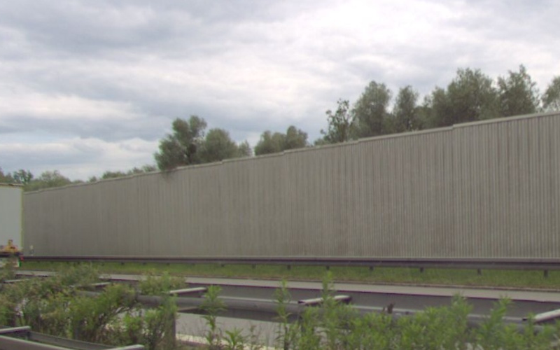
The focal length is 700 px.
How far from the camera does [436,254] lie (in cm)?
2088

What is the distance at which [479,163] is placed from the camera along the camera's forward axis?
1976cm

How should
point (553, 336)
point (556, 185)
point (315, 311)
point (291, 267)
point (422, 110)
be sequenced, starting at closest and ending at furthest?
point (553, 336) < point (315, 311) < point (556, 185) < point (291, 267) < point (422, 110)

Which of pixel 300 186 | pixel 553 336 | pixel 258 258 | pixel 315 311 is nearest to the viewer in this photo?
pixel 553 336

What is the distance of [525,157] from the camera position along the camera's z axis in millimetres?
18542

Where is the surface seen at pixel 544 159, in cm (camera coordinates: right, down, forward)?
(710, -43, 1807)

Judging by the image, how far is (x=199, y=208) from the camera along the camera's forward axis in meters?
31.3

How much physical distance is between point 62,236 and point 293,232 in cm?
2074

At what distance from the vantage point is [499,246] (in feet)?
62.8

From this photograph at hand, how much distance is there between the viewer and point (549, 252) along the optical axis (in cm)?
1783

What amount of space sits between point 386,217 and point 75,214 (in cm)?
2366

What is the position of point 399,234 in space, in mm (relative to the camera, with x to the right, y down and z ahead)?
(3834, 1849, 22032)

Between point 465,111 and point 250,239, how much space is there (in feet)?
114

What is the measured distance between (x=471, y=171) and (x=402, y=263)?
3375mm

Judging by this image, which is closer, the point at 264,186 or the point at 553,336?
the point at 553,336

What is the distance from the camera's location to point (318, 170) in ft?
82.4

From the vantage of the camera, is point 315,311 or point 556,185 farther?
point 556,185

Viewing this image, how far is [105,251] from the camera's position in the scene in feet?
125

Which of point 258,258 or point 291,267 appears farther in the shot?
point 258,258

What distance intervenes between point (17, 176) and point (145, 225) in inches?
248

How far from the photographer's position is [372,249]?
22985 millimetres

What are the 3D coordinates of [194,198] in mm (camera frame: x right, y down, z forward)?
(-3573, 1032, 31529)

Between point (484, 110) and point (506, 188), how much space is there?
37.1 metres
